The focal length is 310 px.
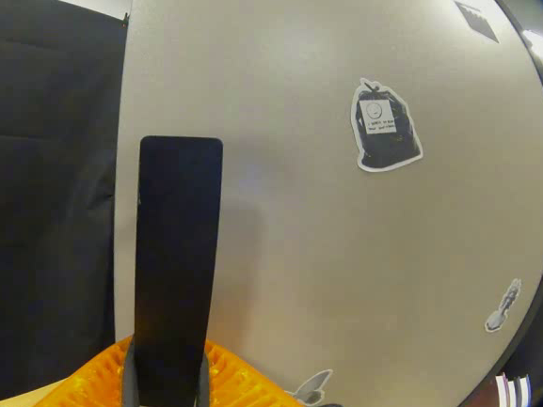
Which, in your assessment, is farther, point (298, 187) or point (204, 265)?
point (298, 187)

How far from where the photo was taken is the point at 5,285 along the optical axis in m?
0.52

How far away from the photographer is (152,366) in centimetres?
10.7

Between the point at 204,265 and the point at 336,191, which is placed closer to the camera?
the point at 204,265

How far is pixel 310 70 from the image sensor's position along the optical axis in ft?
0.55

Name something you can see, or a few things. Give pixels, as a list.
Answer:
- door [334, 258]

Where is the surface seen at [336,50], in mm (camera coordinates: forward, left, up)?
(168, -50, 107)

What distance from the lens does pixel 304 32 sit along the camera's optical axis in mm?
168

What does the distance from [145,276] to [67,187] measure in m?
0.75

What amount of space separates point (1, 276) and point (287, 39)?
0.84 metres

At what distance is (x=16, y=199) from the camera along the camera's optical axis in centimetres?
57.5

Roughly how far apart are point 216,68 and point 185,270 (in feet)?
0.43

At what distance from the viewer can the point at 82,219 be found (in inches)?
26.92

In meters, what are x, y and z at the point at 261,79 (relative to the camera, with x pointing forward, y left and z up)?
(0.164, 0.001, 0.081)

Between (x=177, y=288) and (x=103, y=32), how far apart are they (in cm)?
115.5

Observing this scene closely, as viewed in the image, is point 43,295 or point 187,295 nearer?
point 187,295

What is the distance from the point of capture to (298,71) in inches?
6.57

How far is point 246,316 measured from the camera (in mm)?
159
